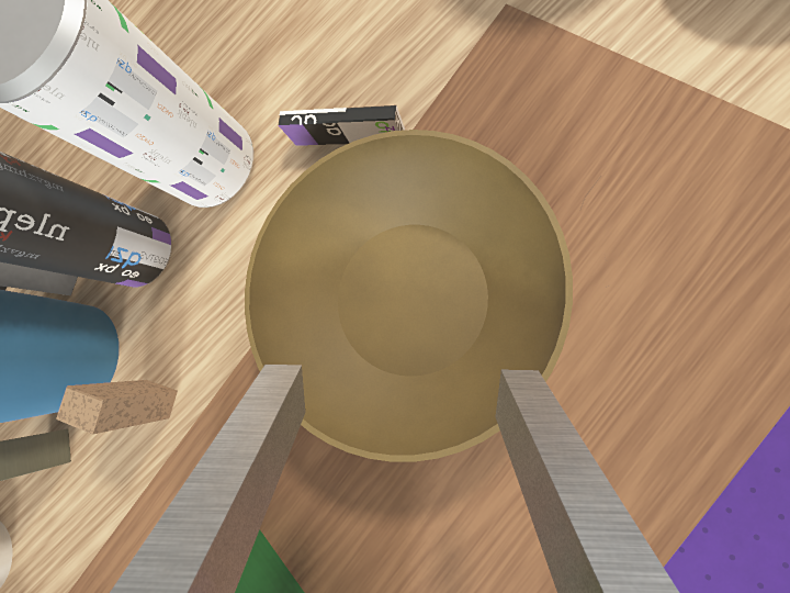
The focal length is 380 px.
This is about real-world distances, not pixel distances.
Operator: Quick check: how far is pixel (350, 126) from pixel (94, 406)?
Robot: 21.0 centimeters
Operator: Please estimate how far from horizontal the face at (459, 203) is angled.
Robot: 45 deg
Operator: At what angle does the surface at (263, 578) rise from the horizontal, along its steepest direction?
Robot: 90 deg
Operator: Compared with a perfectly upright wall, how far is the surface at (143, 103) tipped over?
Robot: 0 deg
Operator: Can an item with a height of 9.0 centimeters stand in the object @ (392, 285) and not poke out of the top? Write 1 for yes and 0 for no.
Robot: 0
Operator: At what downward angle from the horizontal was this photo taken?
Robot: 74 deg
